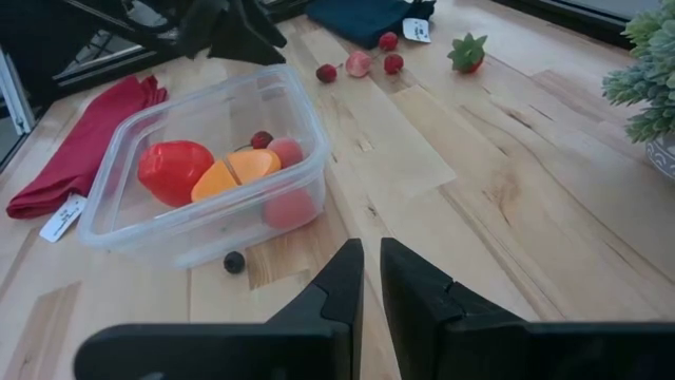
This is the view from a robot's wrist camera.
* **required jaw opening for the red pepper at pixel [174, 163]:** 51 mm
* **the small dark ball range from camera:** 247 mm
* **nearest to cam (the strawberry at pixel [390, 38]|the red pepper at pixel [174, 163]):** the red pepper
